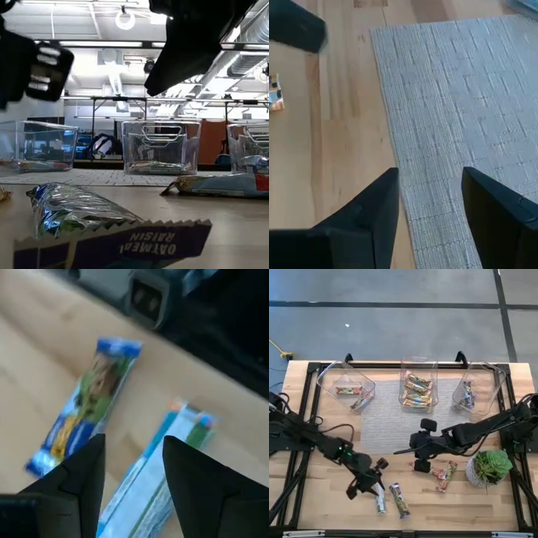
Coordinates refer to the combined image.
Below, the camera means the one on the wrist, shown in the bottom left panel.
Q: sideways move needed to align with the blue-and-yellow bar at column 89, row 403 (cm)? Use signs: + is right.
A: -3.1
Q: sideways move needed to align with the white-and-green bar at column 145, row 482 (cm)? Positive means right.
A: +0.8
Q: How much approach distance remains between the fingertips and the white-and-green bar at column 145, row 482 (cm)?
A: 2.8
